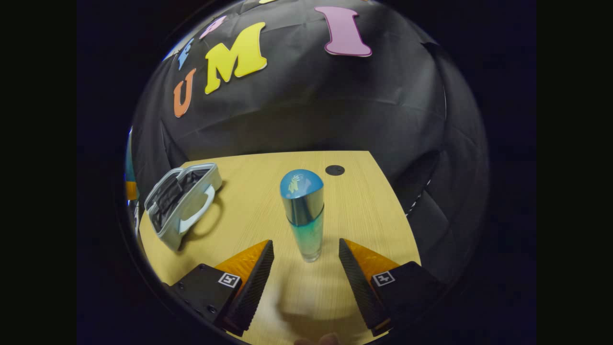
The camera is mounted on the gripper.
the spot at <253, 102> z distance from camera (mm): 535
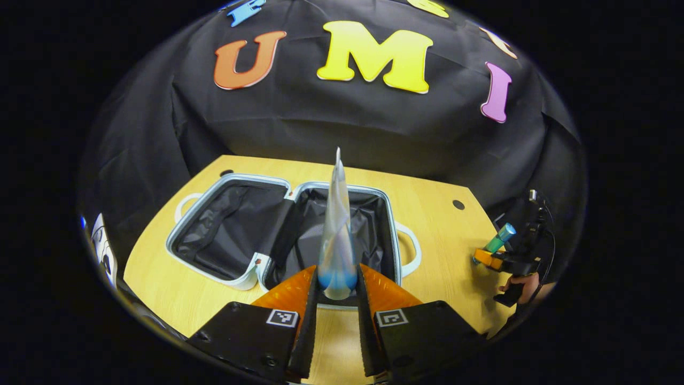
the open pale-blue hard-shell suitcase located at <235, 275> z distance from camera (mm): 230
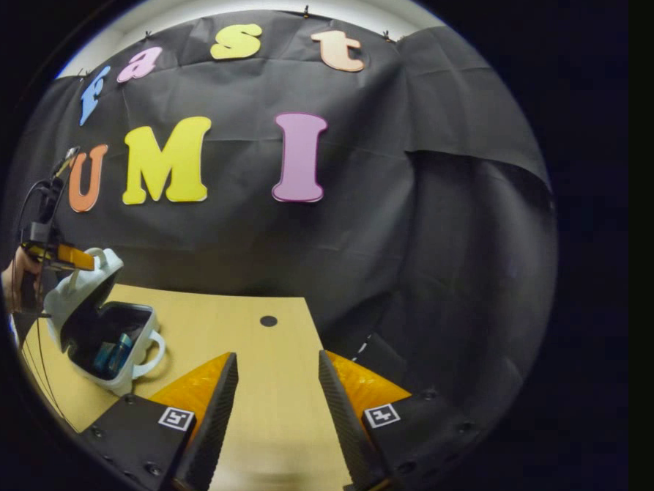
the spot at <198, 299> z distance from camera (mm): 728
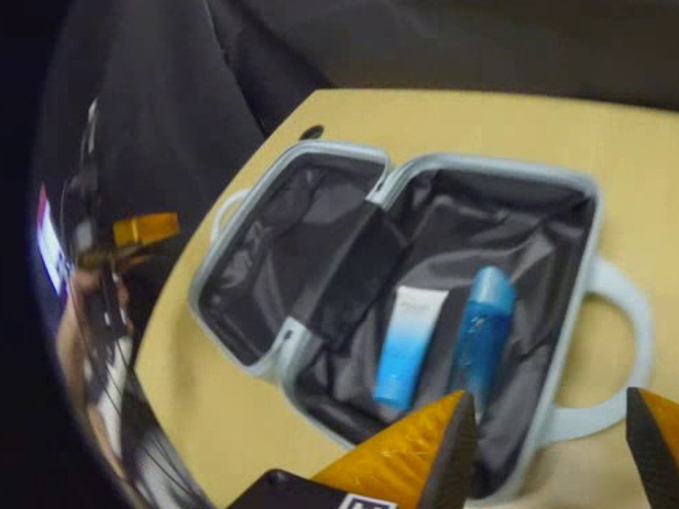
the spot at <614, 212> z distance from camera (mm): 380
